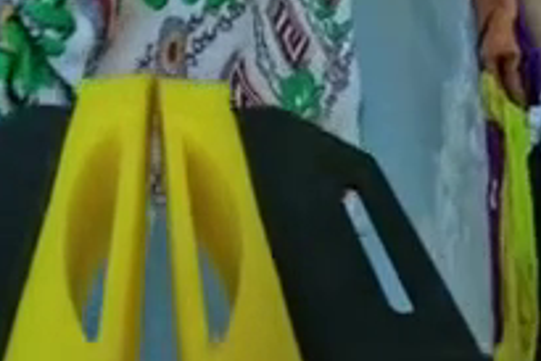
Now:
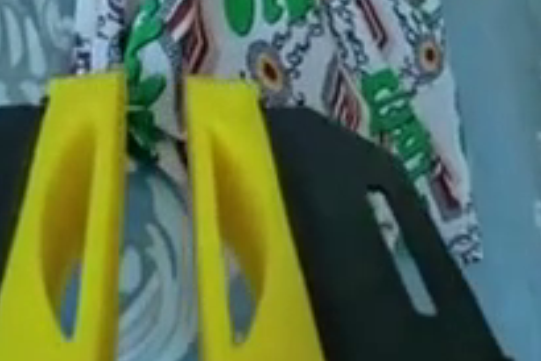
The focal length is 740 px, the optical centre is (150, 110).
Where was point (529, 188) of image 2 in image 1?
[419, 207]
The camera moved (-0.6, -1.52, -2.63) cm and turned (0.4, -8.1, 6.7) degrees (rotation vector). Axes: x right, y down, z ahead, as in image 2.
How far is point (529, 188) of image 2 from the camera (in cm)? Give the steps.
Same point in image 1: (419, 207)
Lens distortion: too large to triangulate
Estimated depth ≈ 71.6 cm
